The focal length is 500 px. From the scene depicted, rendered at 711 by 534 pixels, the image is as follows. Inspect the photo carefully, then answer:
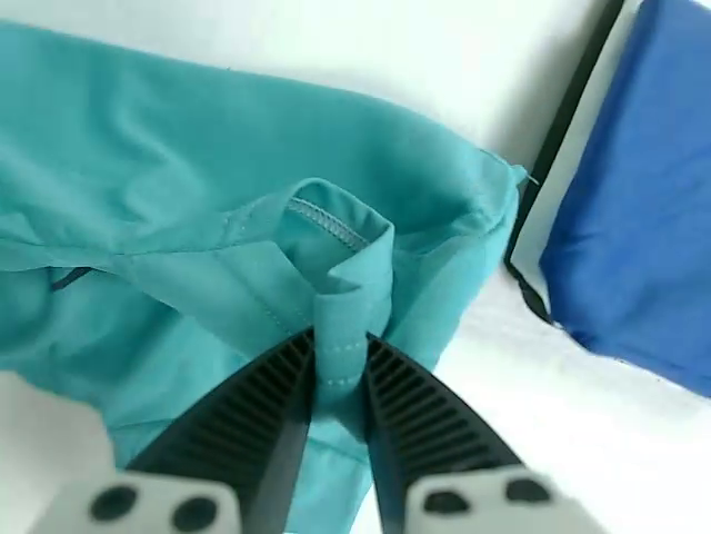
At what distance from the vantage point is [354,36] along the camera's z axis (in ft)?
0.74

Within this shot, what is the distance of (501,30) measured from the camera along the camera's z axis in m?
0.23

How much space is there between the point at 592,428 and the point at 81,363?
0.25 metres

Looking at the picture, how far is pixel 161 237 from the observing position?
0.21 m

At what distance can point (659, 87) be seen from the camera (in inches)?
7.46

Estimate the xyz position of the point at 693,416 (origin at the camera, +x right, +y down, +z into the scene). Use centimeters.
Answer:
(17.3, 7.9, 26.4)

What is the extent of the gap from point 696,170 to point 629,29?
6.3 centimetres

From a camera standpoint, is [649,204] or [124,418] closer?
[649,204]

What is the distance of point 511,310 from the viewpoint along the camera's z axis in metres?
0.25

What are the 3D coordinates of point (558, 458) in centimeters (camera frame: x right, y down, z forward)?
(10.2, 10.1, 26.6)

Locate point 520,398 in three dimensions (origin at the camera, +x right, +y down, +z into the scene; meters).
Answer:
(0.080, 0.068, 0.260)

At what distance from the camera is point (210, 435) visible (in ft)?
0.30

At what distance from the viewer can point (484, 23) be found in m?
0.23

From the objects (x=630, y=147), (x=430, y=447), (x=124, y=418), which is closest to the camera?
(x=430, y=447)

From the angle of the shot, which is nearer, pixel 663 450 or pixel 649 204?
pixel 649 204

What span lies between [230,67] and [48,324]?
14.1 cm

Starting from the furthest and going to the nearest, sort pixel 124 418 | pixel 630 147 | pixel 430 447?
pixel 124 418, pixel 630 147, pixel 430 447

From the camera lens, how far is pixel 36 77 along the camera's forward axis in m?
0.21

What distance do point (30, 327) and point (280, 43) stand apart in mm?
169

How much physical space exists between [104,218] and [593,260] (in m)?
0.20

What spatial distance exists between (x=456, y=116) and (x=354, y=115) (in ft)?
0.17

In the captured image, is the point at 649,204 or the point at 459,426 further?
the point at 649,204

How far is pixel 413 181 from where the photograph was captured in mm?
207
